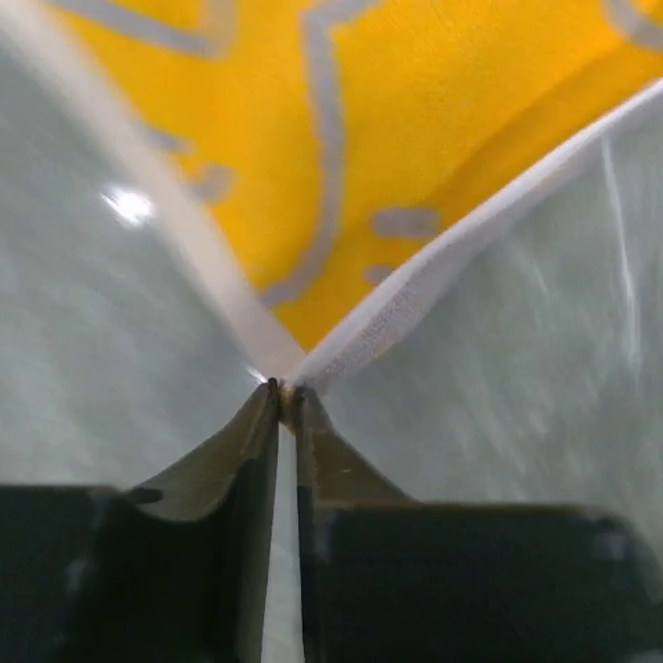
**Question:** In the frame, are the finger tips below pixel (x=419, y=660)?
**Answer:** no

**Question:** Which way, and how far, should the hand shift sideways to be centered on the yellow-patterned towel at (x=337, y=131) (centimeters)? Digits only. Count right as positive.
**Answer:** 1.4

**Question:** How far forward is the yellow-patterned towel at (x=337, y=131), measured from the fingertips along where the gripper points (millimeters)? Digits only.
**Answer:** 97

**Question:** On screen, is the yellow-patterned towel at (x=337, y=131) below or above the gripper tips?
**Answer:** above

